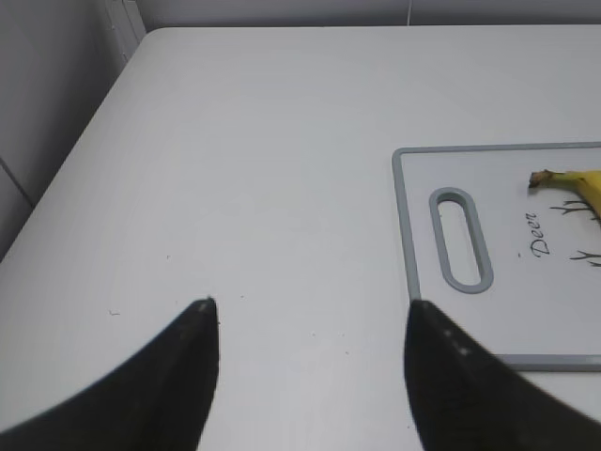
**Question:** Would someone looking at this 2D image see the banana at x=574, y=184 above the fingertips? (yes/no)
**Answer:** Yes.

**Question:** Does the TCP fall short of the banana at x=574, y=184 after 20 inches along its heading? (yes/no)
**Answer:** no

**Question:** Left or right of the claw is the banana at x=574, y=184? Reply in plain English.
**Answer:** Right, I think.

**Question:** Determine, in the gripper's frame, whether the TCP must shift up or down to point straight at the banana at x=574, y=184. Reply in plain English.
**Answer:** You'd move down.

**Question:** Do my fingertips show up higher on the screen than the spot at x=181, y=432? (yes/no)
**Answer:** Yes.

